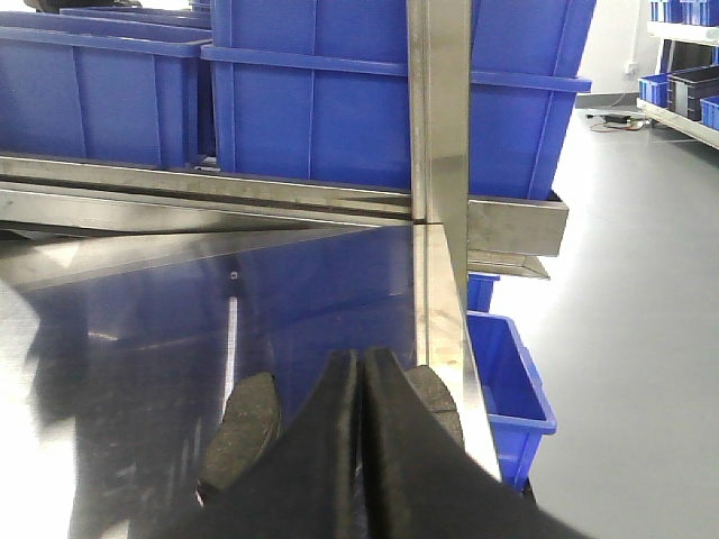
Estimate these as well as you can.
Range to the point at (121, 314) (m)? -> 0.486 meters
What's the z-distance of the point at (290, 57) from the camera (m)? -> 0.661 meters
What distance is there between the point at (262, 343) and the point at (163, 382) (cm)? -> 7.6 centimeters
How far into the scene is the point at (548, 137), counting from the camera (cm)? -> 70.3 centimeters
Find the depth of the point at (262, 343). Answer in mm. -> 431 millimeters
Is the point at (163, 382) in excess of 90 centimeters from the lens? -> Nope
